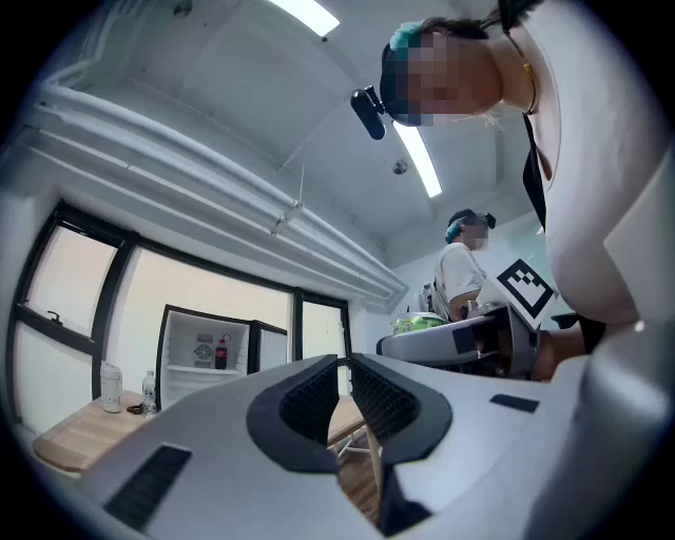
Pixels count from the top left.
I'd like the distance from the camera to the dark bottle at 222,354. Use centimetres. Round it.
~67 cm
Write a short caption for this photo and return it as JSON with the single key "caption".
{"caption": "Fisheye view past a gripper's jaws of two people in a white room with a small open fridge"}
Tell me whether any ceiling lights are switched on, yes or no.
Yes, they're on.
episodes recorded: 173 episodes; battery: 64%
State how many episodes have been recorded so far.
173 episodes
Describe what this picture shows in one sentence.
A wide-angle view over a grey gripper with black ridged jaws shows two people wearing head-mounted devices in a white room, with a small open fridge and a wooden table by the windows.
